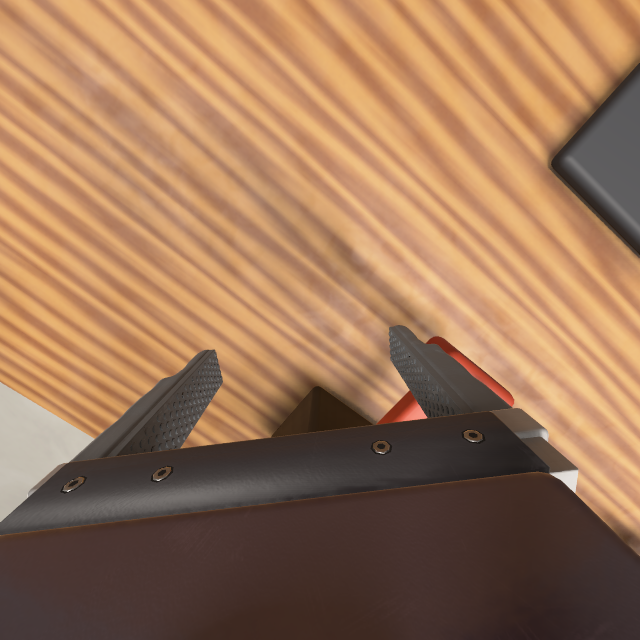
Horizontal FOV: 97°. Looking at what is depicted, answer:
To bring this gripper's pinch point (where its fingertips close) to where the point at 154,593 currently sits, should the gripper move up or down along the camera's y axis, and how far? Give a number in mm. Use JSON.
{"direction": "down", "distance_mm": 17}

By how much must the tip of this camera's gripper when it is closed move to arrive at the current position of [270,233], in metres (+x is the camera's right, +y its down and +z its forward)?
(-0.042, -0.114, 0.116)

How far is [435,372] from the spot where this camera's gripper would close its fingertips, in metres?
0.089

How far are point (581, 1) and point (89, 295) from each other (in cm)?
55.0

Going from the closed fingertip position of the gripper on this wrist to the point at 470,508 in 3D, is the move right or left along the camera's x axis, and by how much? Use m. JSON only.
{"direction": "right", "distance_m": 0.035}

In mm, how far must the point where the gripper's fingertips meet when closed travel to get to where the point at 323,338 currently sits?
147

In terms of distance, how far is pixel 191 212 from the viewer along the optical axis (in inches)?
11.71

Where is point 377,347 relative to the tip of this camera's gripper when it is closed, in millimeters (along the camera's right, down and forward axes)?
(77, 9, 147)

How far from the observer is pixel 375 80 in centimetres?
26.1

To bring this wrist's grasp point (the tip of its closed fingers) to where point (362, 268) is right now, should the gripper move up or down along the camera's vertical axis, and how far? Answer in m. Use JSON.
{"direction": "up", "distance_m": 0.078}

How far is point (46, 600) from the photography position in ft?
0.138

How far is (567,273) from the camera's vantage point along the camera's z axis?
301mm

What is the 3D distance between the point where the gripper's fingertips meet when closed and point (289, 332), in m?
0.148

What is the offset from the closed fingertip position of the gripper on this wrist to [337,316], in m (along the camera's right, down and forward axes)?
(0.030, -0.027, 0.138)

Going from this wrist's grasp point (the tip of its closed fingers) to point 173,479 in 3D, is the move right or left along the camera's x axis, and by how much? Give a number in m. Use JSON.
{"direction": "left", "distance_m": 0.022}

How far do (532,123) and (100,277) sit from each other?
18.47 inches

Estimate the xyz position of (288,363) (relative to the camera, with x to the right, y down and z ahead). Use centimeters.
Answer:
(-3.8, 5.2, 34.0)

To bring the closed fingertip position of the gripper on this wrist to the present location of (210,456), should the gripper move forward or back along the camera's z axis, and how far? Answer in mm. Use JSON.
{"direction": "back", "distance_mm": 115}

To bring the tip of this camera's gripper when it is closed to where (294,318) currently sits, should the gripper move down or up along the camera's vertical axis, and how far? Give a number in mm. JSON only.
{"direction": "up", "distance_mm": 24}

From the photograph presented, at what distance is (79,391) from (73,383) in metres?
0.012
